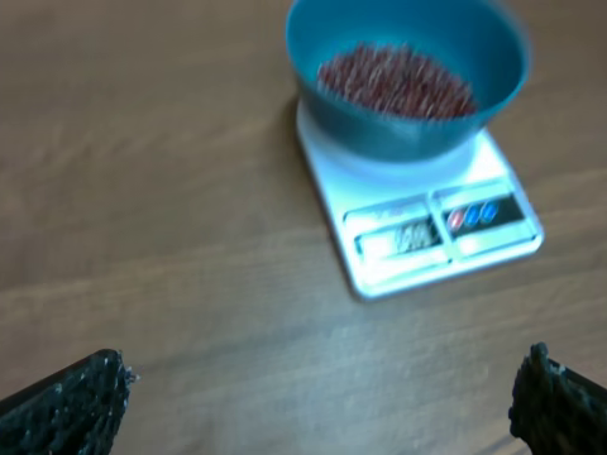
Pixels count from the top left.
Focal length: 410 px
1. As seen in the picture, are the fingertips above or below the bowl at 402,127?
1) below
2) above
1
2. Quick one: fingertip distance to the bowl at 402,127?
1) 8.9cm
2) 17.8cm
2
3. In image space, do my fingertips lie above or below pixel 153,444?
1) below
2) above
2
